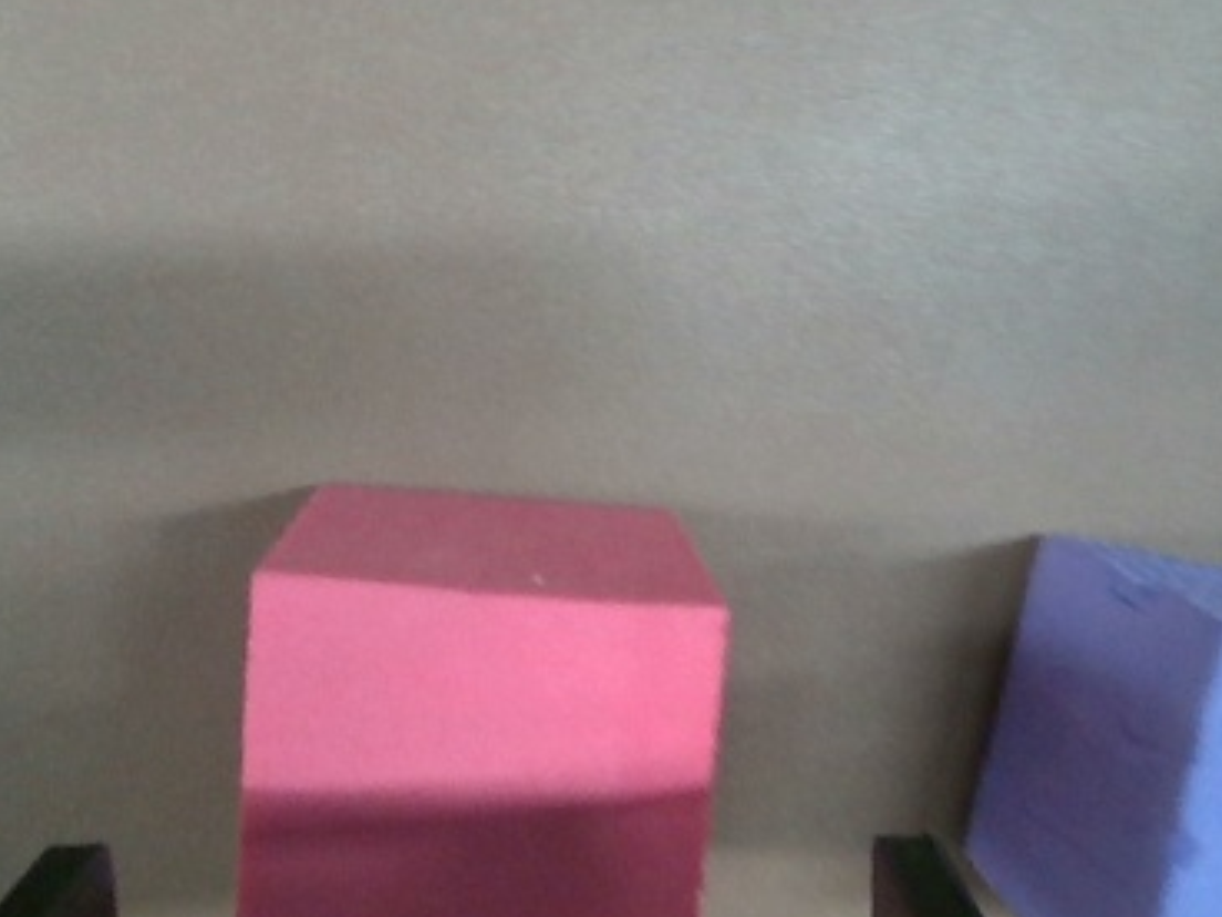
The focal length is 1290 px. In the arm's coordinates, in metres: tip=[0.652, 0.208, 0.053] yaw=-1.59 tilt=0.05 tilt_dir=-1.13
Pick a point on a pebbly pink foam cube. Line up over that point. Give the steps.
Pebbly pink foam cube: at (483, 706)
Spot straight below the gripper: (497, 855)
Gap right in the picture: about -0.001 m
Gap up in the picture: about 0.020 m
Picture right, in the arm's axes = (cos(yaw), sin(yaw)) = (cos(-1.59), sin(-1.59)) = (-0.019, -1.000)
Picture up, in the arm's axes = (-sin(yaw), cos(yaw)) = (1.000, -0.019)
Move = gap right * picture right + gap up * picture up = -0.001 * (-0.019, -1.000) + 0.020 * (1.000, -0.019) = (0.020, 0.001) m
Goal = tip + move = (0.652, 0.208) + (0.020, 0.001) = (0.672, 0.209) m
Length of the move = sqrt(0.020^2 + 0.001^2) = 0.02002 m
Lined up already (within 0.02 m)? 0.02002 >= 0.02, so no
